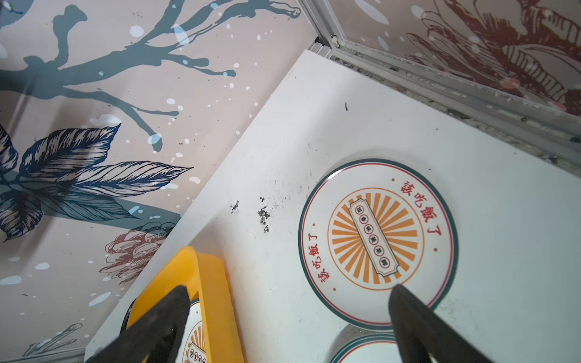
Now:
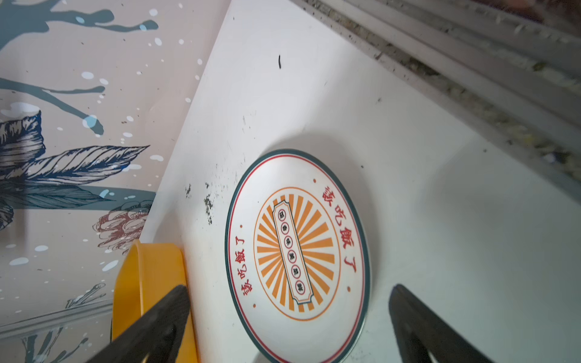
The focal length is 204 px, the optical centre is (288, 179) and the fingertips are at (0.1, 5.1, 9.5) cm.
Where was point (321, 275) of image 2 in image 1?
[405, 248]
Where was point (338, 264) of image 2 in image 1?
[421, 235]
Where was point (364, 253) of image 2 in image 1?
[449, 219]
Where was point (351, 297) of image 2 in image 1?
[439, 255]
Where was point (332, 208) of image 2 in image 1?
[412, 196]
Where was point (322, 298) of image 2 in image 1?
[409, 265]
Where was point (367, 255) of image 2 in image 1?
[453, 219]
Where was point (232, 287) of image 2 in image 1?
[309, 276]
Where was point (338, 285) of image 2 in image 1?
[423, 251]
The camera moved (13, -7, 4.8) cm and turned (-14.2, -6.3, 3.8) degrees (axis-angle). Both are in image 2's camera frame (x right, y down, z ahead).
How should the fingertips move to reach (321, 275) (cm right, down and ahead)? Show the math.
In image 1: (405, 248)
Lens distortion: small
With the camera's turn undone = (405, 248) rotated by (14.2, 6.3, -3.8) degrees = (433, 189)
Shift in x = 433 - 321 = 112 px
Pixels from centre = 433 - 288 = 145 px
Depth = (focal length * move right - pixels from centre * move ahead) / shift = (204 * 13 - 145 * 4.8) / 112 = (2652 - 696) / 112 = 1956 / 112 = 17.5 cm
Right of the camera: about 2.8 cm
Down from the camera: about 7.7 cm
From the fingertips = (right, down, depth) - fingertips = (2.8, 7.7, 17.5) - (0.1, 5.1, 9.5) = (2.7, 2.6, 8.0) cm
Would the fingertips close on that exact spot? no
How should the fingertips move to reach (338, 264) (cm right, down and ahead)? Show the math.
In image 1: (421, 235)
Lens distortion: small
With the camera's turn undone = (421, 235) rotated by (14.2, 6.3, -3.8) degrees = (452, 175)
Shift in x = 452 - 338 = 114 px
Pixels from centre = 452 - 288 = 164 px
Depth = (focal length * move right - pixels from centre * move ahead) / shift = (204 * 13 - 164 * 4.8) / 114 = (2652 - 787.2) / 114 = 1864.8 / 114 = 16.4 cm
Right of the camera: about 3.9 cm
Down from the camera: about 6.4 cm
From the fingertips = (right, down, depth) - fingertips = (3.9, 6.4, 16.4) - (0.1, 5.1, 9.5) = (3.8, 1.3, 6.9) cm
Would the fingertips close on that exact spot? no
